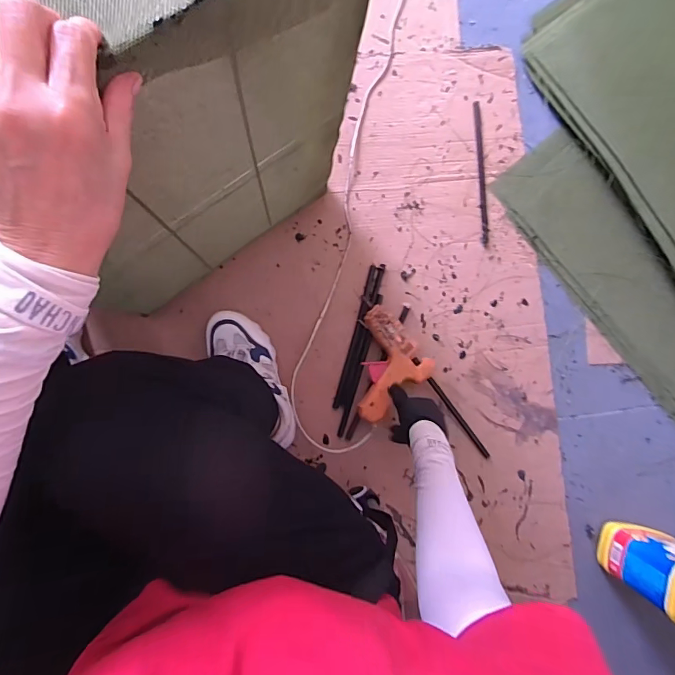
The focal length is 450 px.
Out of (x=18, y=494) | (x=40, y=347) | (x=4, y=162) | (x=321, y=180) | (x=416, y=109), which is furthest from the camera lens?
(x=416, y=109)

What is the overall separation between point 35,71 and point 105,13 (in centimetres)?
7.4

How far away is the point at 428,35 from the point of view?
839 millimetres

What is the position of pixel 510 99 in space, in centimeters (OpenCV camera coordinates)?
(33.4, -45.9, 84.6)

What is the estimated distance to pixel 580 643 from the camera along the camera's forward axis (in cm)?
31.8

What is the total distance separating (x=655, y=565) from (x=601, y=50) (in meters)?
0.887

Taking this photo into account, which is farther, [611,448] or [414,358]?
[611,448]

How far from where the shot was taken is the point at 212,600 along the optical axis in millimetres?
384

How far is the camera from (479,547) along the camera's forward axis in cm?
50.0

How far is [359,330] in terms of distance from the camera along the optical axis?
2.686 feet

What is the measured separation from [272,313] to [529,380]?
1.651 ft

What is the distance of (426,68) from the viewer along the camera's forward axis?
832 millimetres

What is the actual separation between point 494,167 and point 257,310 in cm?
52.6

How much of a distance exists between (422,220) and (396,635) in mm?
678

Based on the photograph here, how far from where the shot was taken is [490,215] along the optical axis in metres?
0.847

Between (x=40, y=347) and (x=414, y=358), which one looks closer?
(x=40, y=347)

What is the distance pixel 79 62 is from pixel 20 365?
0.532 feet

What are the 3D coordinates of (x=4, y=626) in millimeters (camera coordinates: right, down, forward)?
(-270, 234, 382)

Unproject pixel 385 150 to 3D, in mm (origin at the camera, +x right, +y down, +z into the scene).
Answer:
(90, -351, 831)

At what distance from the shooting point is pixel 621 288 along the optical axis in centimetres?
84.7

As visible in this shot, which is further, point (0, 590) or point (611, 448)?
point (611, 448)

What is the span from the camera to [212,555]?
469 mm

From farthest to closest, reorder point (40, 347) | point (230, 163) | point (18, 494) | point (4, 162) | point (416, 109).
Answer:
point (416, 109) > point (230, 163) > point (18, 494) > point (40, 347) > point (4, 162)
